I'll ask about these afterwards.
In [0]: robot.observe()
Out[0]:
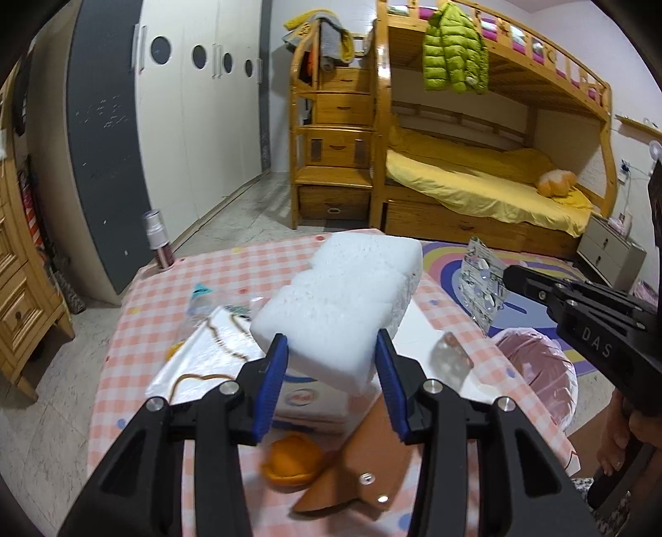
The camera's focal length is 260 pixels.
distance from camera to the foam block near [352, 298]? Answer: 12.8 cm.
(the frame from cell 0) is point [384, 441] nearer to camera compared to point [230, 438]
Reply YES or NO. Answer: NO.
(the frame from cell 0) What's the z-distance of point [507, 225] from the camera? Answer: 120.0 cm.
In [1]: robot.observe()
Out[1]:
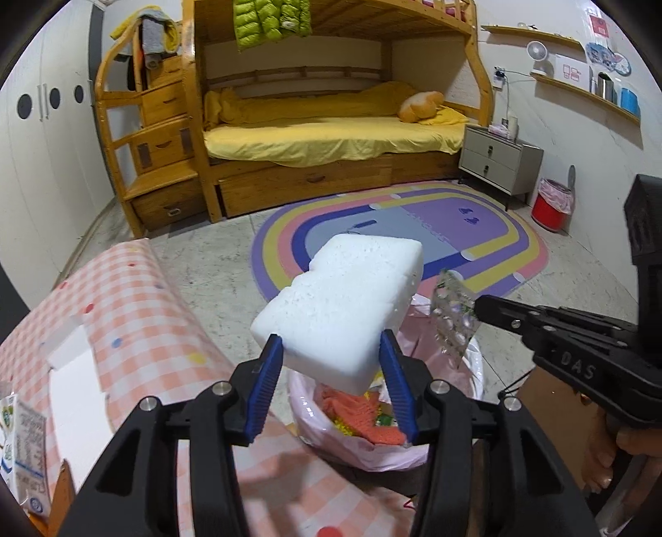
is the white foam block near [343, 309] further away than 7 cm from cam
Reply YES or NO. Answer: YES.
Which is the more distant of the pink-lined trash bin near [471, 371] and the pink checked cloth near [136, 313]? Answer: The pink-lined trash bin.
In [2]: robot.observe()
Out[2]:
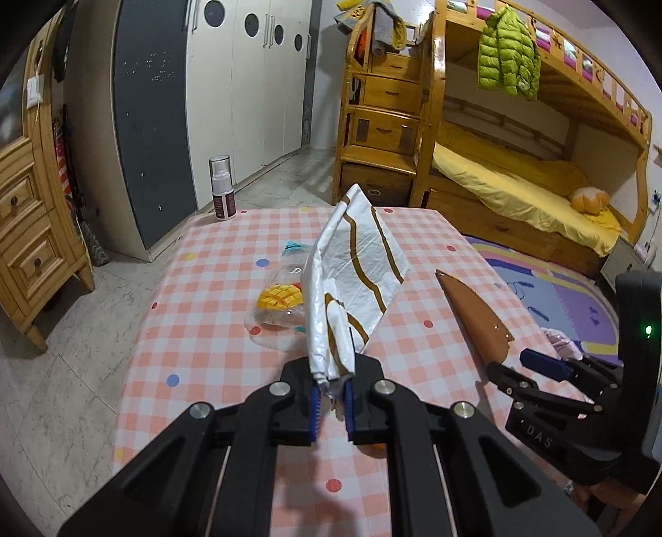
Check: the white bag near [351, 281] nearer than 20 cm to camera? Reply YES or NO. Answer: YES.
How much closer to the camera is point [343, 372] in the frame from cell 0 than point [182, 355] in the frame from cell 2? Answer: 7.6 cm.
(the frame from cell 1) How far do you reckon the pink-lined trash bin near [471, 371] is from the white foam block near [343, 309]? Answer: 28.2 cm.
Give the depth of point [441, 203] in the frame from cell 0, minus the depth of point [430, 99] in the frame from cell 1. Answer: -26.5 cm.
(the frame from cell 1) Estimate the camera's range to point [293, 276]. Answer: 84.2 cm.
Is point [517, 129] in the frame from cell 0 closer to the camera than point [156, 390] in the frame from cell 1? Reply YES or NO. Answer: NO.
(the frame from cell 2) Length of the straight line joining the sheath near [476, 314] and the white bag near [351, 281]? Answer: 16.3 cm.
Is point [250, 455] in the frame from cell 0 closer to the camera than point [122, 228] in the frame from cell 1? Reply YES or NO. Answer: YES.
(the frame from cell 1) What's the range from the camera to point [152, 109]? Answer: 109.3 cm.
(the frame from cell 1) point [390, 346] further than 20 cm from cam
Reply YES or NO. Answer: NO.
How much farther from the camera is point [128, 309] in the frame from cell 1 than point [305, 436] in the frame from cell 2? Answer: 13.0 cm.
